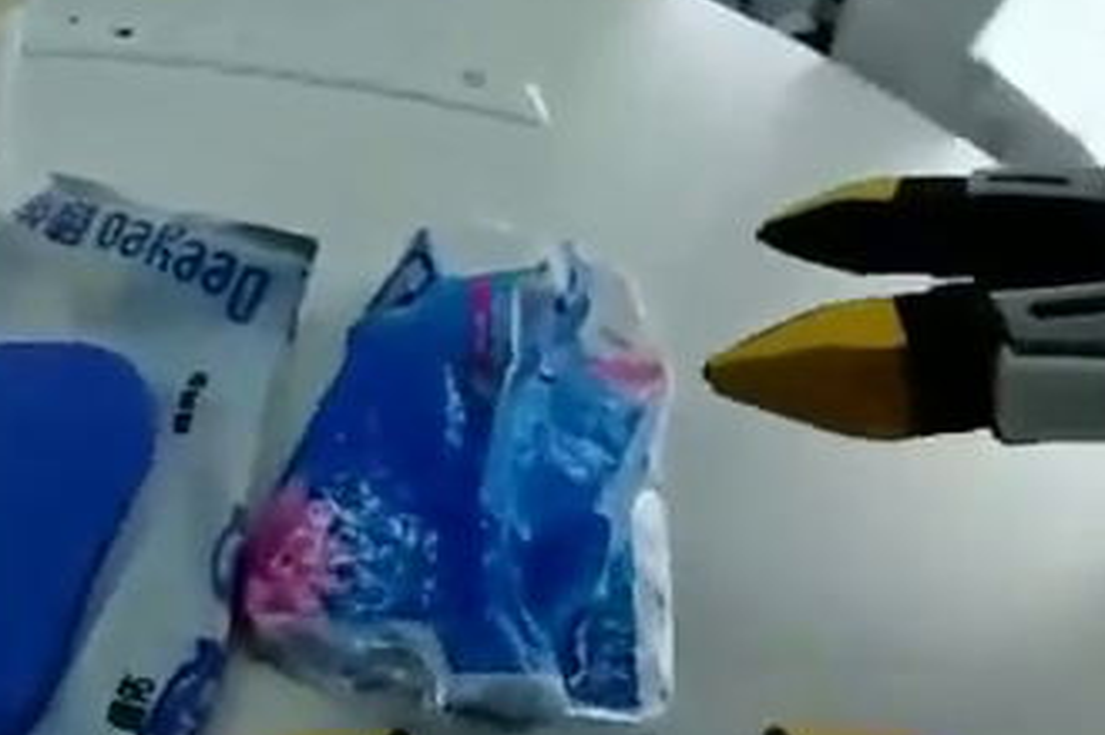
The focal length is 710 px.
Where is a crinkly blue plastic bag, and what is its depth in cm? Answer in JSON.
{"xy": [461, 535], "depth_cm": 15.3}
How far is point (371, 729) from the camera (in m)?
0.138
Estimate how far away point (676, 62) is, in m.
0.477
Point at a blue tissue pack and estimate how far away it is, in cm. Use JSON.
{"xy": [125, 350], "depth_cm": 16.0}
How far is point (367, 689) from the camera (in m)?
0.144
